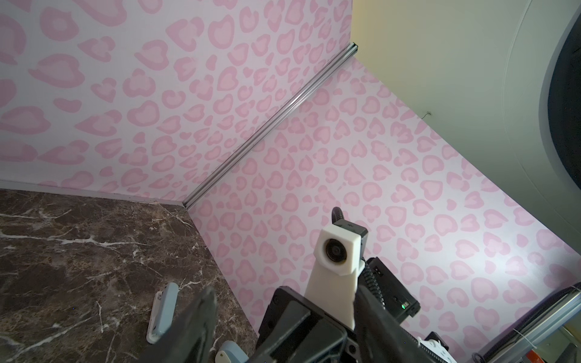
Depth to the point at (93, 287), please. A rough figure will do. Answer in a sentence.
From the lens, the point at (93, 287) is about 395mm away.
I want to know how far the point at (382, 121) is from the camera. A rough figure will do. Answer in a sentence.
The point at (382, 121) appears at a camera distance of 795mm.
am i right that the point at (366, 270) is further from camera than the point at (132, 22)
Yes or no?
no
How far does the camera sit from the point at (152, 109)? A rough figure will do. Answer in a sentence.
The picture puts the point at (152, 109) at a depth of 503mm.
What distance is there between the point at (132, 22) and the point at (145, 308)? A rough figure will do. Answer in a sentence.
distance from the point at (132, 22) to the point at (145, 308) is roughly 538mm
How far is the point at (145, 308) from where the picture was taken? A rough figure will do. Answer in a sentence.
The camera is separated from the point at (145, 308) by 450mm.
What's the camera depth reading for the point at (337, 17)? A rough figure will do. Answer in a sentence.
Relative to the camera, the point at (337, 17) sits at a depth of 696mm.
